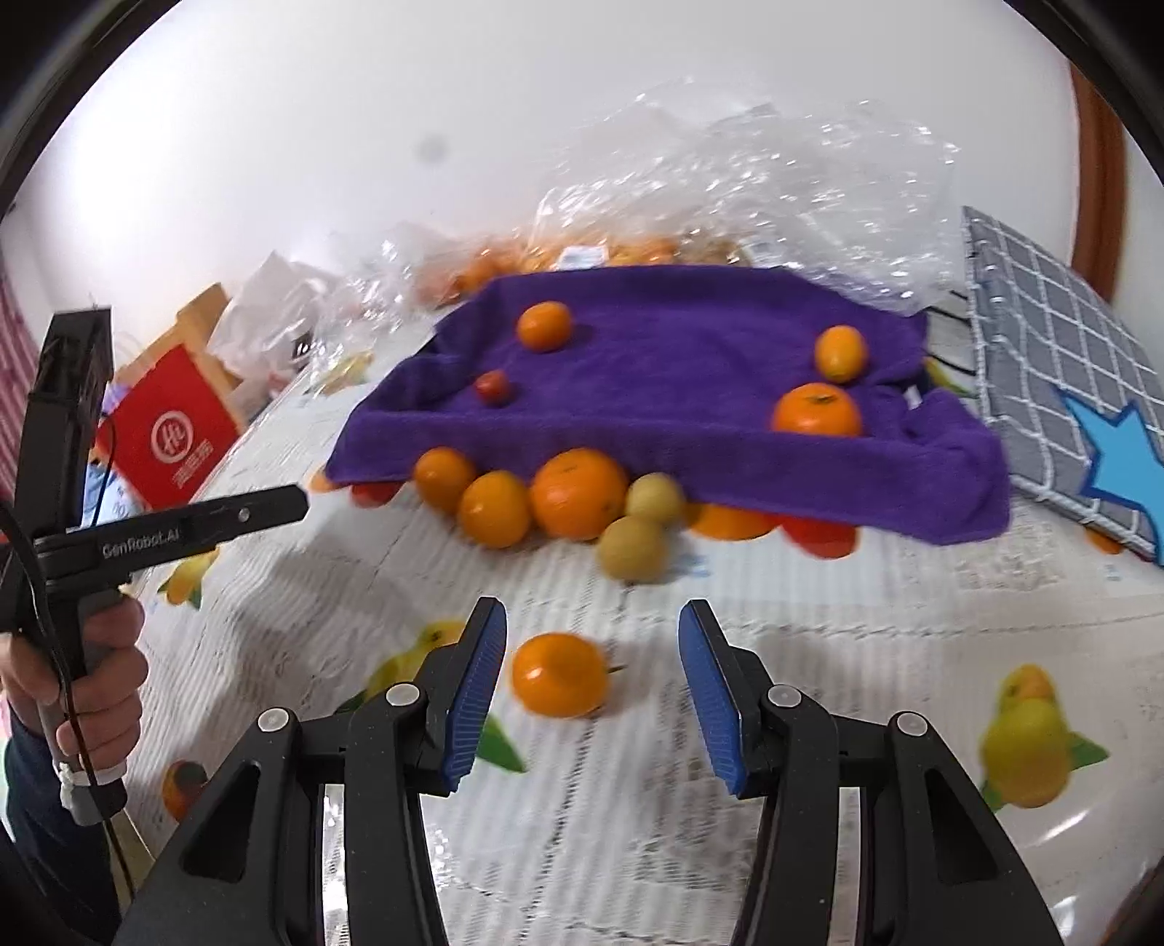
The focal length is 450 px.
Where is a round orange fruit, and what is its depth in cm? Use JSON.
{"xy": [495, 503], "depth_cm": 18.9}
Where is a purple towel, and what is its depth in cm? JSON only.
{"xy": [673, 372], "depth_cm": 26.8}
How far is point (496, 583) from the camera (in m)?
0.191
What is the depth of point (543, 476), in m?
0.193
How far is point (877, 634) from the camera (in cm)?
14.0
